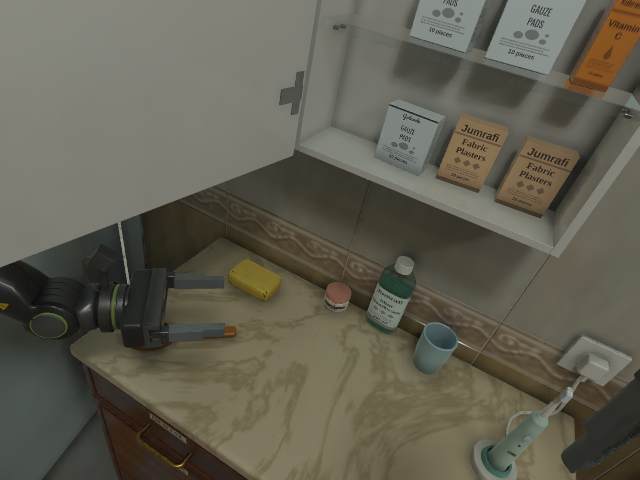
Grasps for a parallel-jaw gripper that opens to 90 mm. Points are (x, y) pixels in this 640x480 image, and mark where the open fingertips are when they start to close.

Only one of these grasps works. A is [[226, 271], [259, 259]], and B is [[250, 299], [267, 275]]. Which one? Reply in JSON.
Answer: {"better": "B", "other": "slips"}

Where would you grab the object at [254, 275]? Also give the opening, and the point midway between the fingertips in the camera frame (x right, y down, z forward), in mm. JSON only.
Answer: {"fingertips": [[248, 298], [281, 284]], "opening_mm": 89, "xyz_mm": [-123, 116, 891]}

